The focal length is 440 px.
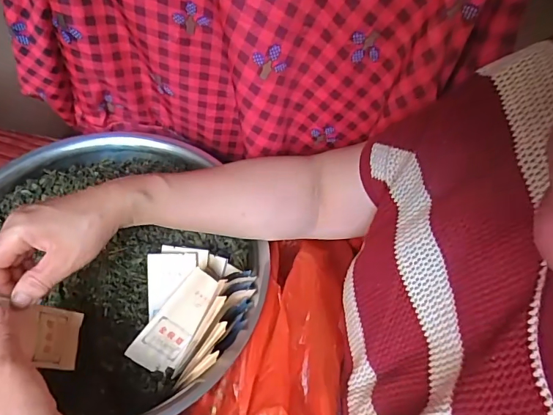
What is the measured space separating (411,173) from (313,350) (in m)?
0.173

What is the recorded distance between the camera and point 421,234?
1.041 feet

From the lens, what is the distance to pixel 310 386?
14.68 inches

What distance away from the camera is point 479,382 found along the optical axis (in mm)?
251

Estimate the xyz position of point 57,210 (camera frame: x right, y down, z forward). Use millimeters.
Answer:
(-178, 2, 341)

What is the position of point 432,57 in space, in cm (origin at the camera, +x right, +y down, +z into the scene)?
(12.3, -11.9, 35.6)

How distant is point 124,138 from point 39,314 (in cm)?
23.5

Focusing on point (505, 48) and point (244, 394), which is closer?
point (505, 48)

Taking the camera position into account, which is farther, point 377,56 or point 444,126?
point 377,56

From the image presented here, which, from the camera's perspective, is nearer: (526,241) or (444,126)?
(526,241)

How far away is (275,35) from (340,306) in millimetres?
268

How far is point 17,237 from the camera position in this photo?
0.327 metres

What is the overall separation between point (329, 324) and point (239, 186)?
153 mm

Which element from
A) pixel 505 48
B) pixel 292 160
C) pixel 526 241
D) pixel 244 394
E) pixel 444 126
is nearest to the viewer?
pixel 526 241

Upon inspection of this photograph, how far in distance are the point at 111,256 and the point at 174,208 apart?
0.366ft

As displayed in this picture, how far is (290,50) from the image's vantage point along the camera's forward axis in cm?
39.2

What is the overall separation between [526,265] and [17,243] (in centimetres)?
35.2

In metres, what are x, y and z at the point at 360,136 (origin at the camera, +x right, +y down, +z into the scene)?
(0.092, -0.078, 0.487)

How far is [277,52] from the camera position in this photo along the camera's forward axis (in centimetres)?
38.9

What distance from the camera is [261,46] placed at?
1.253ft

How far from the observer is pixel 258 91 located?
413 millimetres

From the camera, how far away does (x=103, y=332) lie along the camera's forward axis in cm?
42.7

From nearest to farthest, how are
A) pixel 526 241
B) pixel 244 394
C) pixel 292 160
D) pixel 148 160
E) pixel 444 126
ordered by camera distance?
pixel 526 241, pixel 444 126, pixel 244 394, pixel 292 160, pixel 148 160
